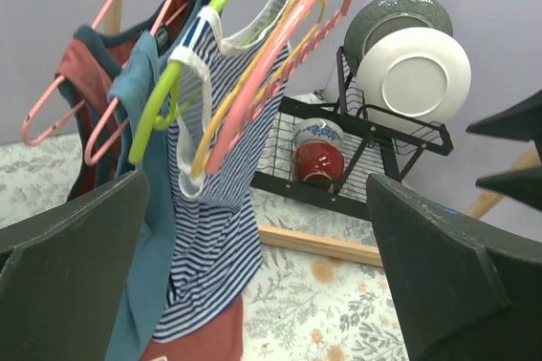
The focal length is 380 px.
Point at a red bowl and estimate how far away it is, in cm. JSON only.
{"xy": [318, 160], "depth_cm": 74.7}
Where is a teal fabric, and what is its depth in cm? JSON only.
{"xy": [144, 298], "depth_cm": 49.8}
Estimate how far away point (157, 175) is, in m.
0.452
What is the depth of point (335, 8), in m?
0.975
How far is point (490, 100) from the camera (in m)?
0.786
